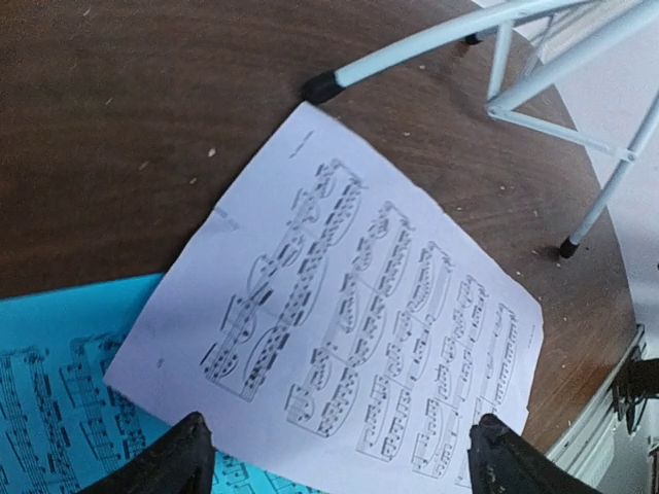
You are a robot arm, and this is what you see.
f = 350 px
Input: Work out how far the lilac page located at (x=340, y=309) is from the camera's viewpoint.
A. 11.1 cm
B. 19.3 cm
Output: B.
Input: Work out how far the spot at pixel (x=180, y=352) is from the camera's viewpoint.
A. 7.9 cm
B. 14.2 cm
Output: B.
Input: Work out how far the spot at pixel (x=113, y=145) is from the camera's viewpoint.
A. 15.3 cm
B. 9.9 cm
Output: A.
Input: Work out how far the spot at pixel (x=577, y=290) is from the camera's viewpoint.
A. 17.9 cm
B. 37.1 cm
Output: B.
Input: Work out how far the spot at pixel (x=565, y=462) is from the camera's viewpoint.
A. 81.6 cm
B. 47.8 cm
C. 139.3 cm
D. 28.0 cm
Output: D.
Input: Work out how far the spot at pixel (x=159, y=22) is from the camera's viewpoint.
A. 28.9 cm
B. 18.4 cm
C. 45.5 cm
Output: B.
